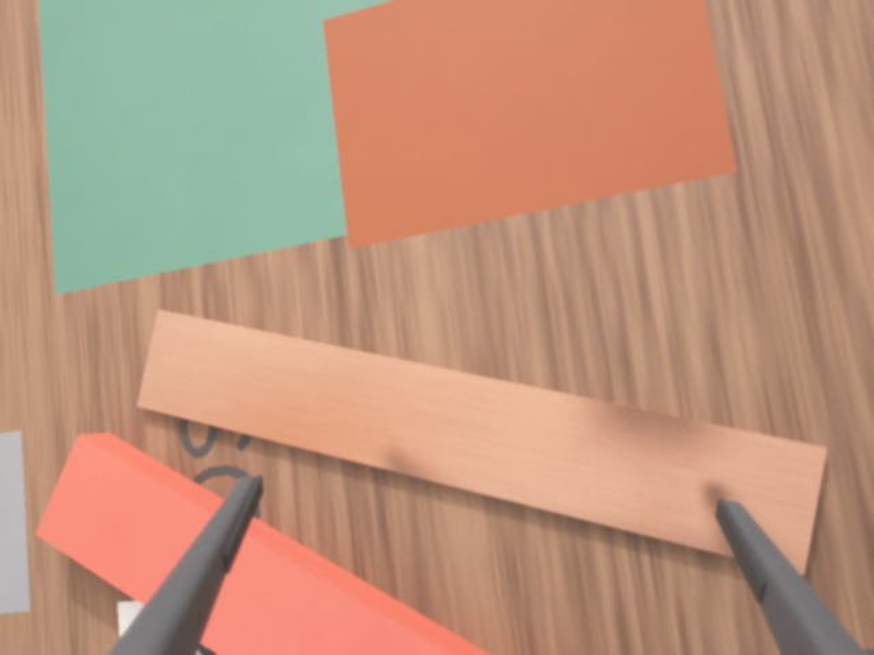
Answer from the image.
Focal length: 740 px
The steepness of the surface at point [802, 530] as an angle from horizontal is 0 deg.
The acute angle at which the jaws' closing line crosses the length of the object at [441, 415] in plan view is 9 deg.
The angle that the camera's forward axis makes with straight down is 17 deg.
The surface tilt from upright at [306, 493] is 90 deg.
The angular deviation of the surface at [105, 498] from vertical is 90 deg.
